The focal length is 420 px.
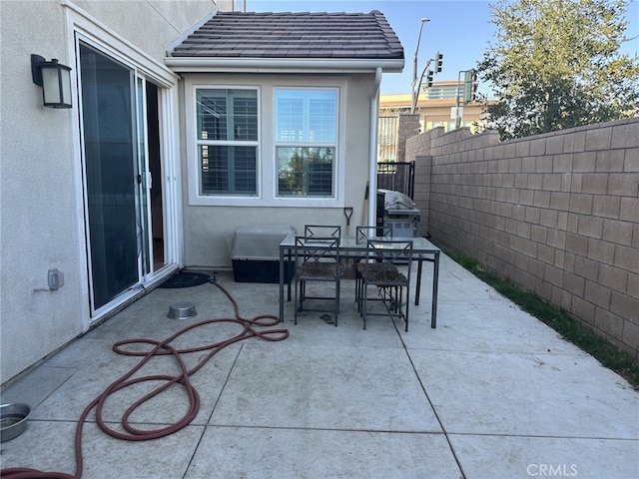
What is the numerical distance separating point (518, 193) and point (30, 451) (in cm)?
534

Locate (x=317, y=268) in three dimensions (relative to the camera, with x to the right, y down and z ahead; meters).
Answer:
(-0.03, 0.30, 4.25)

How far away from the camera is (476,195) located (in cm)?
671

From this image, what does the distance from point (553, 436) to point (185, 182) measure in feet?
16.8

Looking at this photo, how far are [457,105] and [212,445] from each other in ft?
44.9

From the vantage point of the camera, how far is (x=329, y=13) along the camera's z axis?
7105 millimetres

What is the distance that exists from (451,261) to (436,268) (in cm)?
333

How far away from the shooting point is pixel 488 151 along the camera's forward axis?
6266 millimetres

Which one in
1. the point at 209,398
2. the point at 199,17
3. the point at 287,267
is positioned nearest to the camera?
the point at 209,398

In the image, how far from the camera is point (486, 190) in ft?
20.7

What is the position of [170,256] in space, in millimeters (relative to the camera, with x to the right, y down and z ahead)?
(-2084, 244, 5832)

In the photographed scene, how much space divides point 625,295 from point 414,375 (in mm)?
1834

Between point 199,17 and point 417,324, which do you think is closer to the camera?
point 417,324

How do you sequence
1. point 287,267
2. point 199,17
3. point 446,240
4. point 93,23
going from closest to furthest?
point 93,23 → point 287,267 → point 199,17 → point 446,240

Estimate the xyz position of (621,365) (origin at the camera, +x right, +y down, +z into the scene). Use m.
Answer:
(2.29, 0.96, 3.17)

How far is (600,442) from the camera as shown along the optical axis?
2299 mm

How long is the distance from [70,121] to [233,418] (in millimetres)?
2624

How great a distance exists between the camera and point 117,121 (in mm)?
4098

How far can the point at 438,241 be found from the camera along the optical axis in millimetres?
8781

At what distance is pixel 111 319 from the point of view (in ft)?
13.1

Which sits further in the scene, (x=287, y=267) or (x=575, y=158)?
(x=287, y=267)

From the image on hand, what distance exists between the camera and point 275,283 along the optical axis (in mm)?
5500

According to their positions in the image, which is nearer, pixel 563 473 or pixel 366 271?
pixel 563 473
